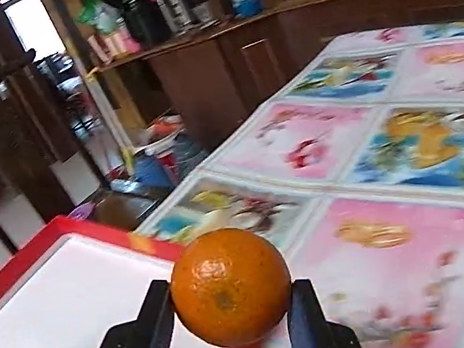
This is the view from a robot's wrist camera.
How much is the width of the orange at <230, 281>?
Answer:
Roughly 3.3 cm.
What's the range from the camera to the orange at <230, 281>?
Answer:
10.4 cm.
